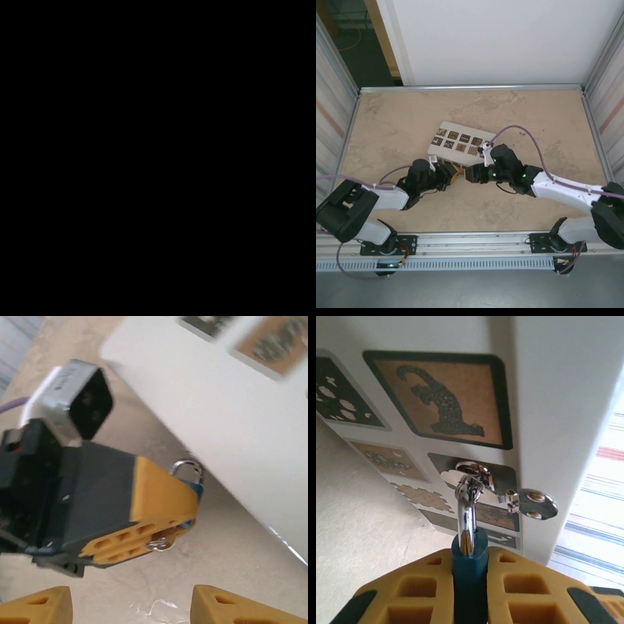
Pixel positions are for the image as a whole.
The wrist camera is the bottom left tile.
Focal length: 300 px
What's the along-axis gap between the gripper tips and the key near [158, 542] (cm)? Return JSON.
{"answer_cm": 6.9}
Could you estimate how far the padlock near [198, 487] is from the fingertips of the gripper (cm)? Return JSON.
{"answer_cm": 9.6}
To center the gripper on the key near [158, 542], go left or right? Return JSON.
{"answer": "right"}
